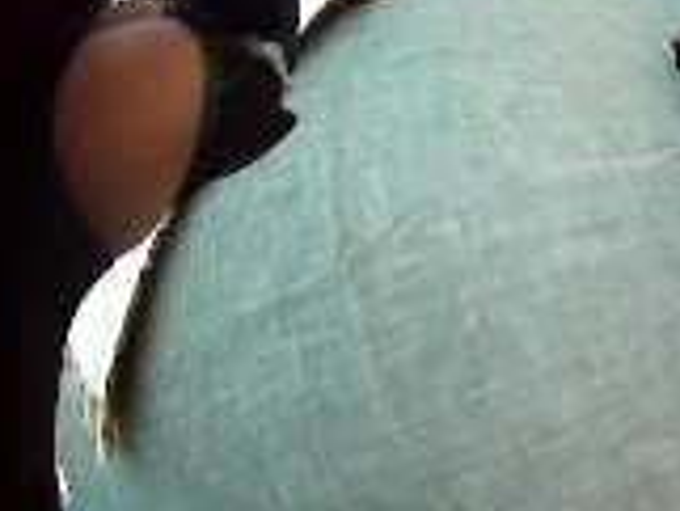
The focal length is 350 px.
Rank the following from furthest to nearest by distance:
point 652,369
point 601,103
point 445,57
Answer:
1. point 445,57
2. point 601,103
3. point 652,369

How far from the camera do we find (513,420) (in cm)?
6.7

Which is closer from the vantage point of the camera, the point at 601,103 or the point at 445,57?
the point at 601,103

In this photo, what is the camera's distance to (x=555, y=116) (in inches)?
3.76

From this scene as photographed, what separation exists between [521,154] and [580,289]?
4.7 centimetres

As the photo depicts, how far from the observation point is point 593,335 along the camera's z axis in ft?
0.21

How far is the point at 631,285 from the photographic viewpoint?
0.212 feet

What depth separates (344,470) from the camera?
0.08 m

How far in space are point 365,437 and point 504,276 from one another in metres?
0.06

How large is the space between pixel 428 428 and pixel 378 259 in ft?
0.15

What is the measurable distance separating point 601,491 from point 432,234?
0.268ft

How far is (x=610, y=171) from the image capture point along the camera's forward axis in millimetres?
80

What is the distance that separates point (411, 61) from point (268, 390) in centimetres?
12.8

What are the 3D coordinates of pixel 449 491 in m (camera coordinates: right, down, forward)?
(0.021, 0.056, 0.068)

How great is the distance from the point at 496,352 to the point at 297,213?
0.254ft

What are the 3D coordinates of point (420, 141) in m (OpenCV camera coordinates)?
(0.023, -0.037, 0.110)

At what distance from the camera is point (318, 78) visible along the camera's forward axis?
150 mm

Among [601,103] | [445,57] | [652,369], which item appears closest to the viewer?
[652,369]

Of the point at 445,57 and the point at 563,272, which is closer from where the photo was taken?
the point at 563,272

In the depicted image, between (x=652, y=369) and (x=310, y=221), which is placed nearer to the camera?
(x=652, y=369)

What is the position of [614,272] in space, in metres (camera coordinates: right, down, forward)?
(0.068, 0.002, 0.068)

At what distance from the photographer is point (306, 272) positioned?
10.9 cm

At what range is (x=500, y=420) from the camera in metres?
0.07
